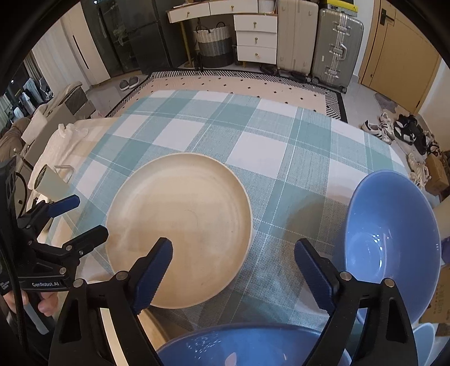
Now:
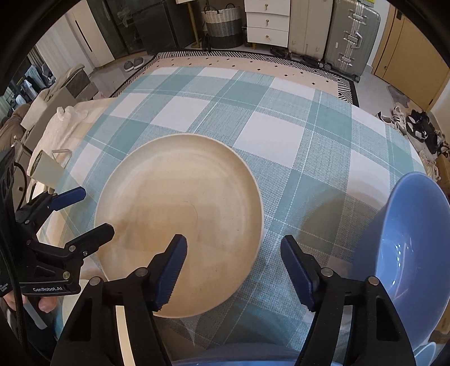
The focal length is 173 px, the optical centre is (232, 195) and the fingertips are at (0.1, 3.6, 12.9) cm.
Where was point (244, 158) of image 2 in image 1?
[235, 173]
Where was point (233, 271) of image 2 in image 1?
[227, 268]
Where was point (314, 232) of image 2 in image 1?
[297, 231]
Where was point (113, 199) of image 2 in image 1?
[121, 210]
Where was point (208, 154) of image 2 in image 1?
[204, 170]
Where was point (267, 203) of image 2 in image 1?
[256, 208]
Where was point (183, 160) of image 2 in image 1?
[183, 175]
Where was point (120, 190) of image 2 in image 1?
[127, 202]
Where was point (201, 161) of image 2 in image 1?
[198, 176]
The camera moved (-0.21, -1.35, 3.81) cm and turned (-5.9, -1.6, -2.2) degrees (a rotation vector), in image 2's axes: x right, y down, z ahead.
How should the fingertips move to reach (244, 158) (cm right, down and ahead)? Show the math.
Same point in image 1: (235, 173)
Lens distortion: small
Without the rotation = (235, 173) rotated by (5.9, 1.6, 2.2) degrees = (241, 155)
Shift in x = 241 - 244 = -3 px, too small to triangulate
Estimated depth ≈ 22.1 cm
Right of the camera = (x - centre x) · depth / focal length = (244 - 232) · 22.1 / 173 = 1.5 cm
Down from the camera = (y - centre y) · depth / focal length = (158 - 195) · 22.1 / 173 = -4.7 cm
Offset = (right, down, depth) - fingertips = (1.5, -4.7, 22.1) - (0.1, 3.6, 12.9) = (1.4, -8.3, 9.2) cm
Between the fingers? no
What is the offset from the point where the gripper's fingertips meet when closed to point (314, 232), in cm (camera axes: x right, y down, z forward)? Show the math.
Same point in image 1: (297, 231)
Lens distortion: too large to triangulate
Estimated depth ≈ 18.0 cm
Right of the camera ≈ 9.3 cm
Down from the camera ≈ 4.3 cm
Offset = (right, down, depth) - fingertips = (9.3, 4.3, 18.0) - (0.1, 3.6, 12.9) = (9.2, 0.7, 5.1) cm
Between the fingers? no
